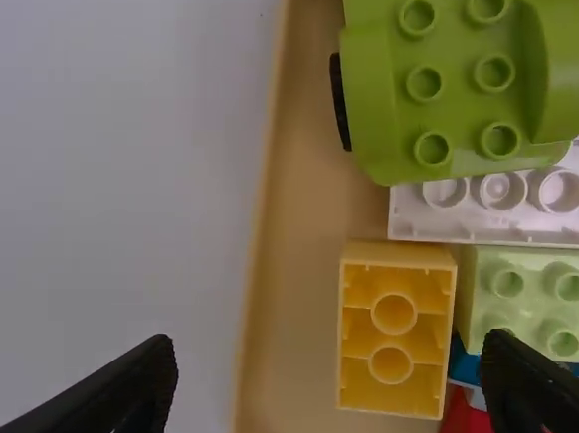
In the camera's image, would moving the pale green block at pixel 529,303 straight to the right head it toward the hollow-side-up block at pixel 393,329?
no

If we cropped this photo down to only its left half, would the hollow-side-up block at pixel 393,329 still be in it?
no

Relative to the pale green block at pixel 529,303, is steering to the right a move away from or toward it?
toward

